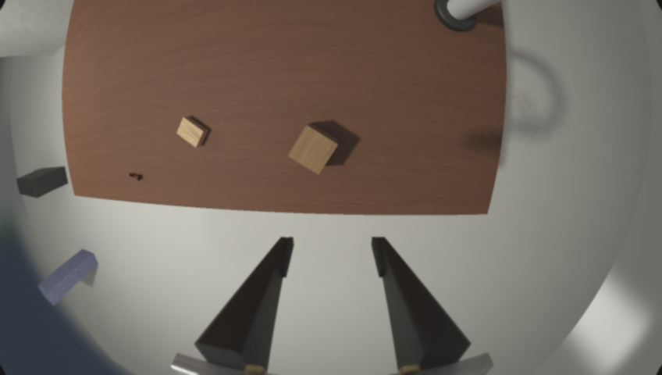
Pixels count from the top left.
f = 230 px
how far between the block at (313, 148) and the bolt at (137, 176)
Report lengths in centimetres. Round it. approx 46 centimetres
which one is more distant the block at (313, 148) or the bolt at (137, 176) The bolt sits farther back.
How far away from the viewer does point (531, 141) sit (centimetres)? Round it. Close to 99 centimetres.
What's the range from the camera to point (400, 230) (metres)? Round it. It's 1.17 metres away.
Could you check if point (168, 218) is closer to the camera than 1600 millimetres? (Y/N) Y
